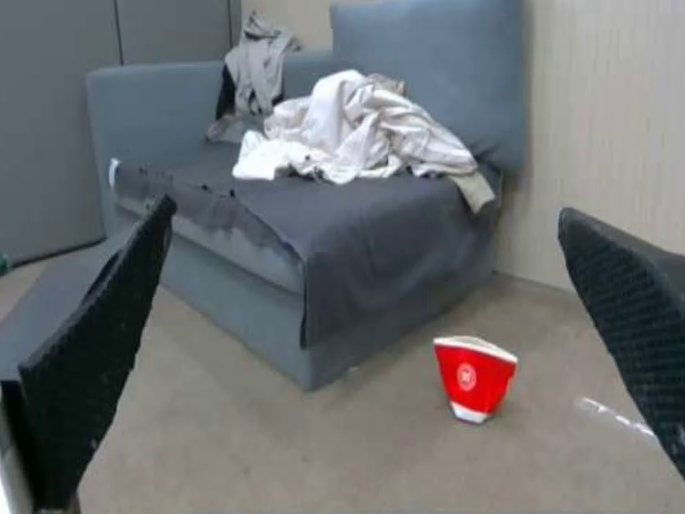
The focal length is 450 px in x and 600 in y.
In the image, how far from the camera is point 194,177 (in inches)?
48.29

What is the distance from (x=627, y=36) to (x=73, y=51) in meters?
1.84

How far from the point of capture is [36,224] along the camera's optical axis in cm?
173.5

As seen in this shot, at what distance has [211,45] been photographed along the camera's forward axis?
6.806 ft

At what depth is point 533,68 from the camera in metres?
1.23

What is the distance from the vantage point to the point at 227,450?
82.6 centimetres

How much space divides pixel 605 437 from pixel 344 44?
1.09 metres

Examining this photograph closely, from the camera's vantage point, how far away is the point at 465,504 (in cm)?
69.9

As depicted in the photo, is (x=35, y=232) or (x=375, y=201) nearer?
(x=375, y=201)

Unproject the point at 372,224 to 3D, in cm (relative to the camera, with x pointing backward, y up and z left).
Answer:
(-94.2, 4.9, -6.1)

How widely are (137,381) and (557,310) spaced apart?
1.04 m

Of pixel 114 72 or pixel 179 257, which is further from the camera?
pixel 114 72

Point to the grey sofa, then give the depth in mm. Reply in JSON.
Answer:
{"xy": [304, 248], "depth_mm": 834}

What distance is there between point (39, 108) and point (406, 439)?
165.2 cm

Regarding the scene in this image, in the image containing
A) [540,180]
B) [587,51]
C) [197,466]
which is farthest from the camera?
[540,180]

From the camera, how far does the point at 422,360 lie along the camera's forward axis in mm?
1041

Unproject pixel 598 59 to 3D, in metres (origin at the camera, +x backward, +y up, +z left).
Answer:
(-1.116, 0.367, -0.632)

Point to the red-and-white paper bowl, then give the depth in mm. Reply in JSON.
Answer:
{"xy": [474, 376], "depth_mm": 846}

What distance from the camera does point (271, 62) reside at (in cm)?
175.2
